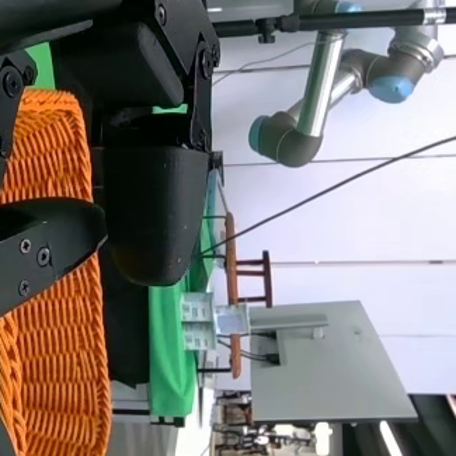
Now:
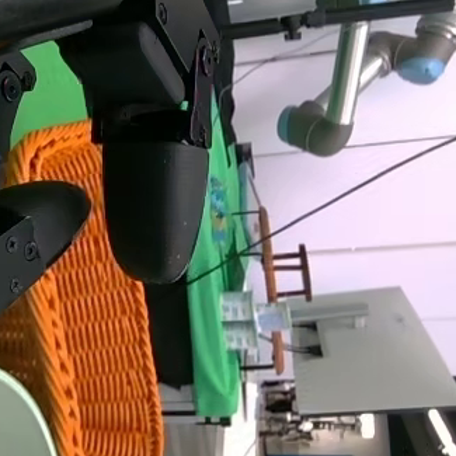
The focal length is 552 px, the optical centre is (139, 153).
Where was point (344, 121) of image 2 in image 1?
[314, 133]
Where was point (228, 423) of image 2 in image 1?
[181, 423]
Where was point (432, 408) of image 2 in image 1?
[384, 421]
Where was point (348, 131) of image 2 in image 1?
[317, 143]
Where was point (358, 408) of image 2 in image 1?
[312, 417]
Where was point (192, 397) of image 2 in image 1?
[147, 396]
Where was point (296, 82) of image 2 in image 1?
[270, 93]
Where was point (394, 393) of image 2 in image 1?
[347, 403]
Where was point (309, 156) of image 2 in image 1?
[278, 167]
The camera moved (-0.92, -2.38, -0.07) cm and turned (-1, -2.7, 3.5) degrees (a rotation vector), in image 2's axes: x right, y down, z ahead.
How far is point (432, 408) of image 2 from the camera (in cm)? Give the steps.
Same point in image 1: (384, 421)
Lens distortion: too large to triangulate
Depth by eye ≈ 112.8 cm
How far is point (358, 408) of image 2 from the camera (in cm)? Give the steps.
Same point in image 1: (312, 417)
Lens distortion: too large to triangulate
Depth by eye ≈ 115.6 cm
